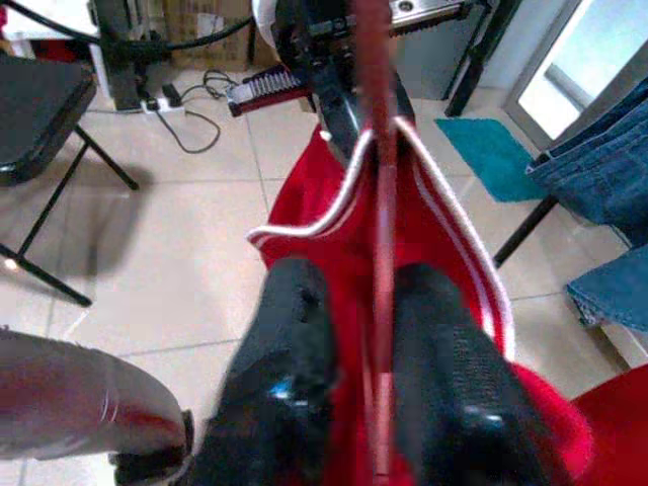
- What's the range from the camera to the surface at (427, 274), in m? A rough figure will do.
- Maybe 0.08 m.
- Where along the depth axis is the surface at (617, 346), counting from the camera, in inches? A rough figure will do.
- Looks like 45 in.
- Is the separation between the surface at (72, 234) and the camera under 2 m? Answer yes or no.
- Yes
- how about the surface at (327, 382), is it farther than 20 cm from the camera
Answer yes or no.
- No
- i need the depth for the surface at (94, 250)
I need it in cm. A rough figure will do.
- That's 104 cm.
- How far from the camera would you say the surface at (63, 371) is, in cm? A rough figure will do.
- About 32 cm.
